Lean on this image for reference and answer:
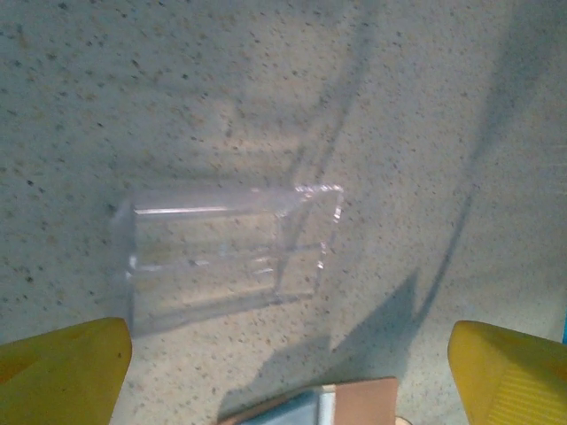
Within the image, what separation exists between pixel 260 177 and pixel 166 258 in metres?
0.08

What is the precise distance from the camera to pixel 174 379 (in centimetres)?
20.9

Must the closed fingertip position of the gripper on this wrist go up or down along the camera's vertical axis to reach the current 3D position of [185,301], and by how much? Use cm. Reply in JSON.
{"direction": "down", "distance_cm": 1.9}

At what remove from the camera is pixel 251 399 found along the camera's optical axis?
0.24m

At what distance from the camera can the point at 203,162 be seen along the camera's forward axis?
201 millimetres

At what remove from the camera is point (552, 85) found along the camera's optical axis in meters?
0.44

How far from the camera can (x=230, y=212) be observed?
8.45 inches

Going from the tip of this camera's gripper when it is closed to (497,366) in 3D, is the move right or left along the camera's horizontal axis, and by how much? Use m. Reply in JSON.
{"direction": "right", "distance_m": 0.045}

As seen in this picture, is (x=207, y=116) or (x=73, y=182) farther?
(x=207, y=116)

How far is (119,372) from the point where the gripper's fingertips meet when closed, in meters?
0.04

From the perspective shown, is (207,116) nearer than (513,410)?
No

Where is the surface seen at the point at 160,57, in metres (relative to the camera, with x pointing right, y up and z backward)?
(-0.064, 0.081, -0.180)

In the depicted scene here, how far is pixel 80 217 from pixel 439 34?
1.041ft

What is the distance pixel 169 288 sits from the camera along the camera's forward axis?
0.20 m

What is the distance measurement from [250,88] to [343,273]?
0.16m

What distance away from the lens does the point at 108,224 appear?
0.18 m

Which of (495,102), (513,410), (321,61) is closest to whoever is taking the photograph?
(513,410)

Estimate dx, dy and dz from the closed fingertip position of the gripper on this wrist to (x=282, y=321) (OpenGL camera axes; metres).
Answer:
(-0.002, -0.045, -0.155)

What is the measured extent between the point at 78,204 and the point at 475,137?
36.4cm

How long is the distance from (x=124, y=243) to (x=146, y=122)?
0.07 meters

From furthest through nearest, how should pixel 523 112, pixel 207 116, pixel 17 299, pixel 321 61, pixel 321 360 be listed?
pixel 523 112 > pixel 321 360 > pixel 321 61 > pixel 207 116 > pixel 17 299

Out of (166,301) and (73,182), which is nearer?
(73,182)

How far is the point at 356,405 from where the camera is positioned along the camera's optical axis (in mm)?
278

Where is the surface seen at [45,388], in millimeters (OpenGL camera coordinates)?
(-44, -33, -63)

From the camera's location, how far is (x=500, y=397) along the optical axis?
0.07 m

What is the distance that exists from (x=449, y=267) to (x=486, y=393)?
12.39 inches

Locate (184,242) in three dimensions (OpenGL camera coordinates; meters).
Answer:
(-0.058, -0.018, -0.201)
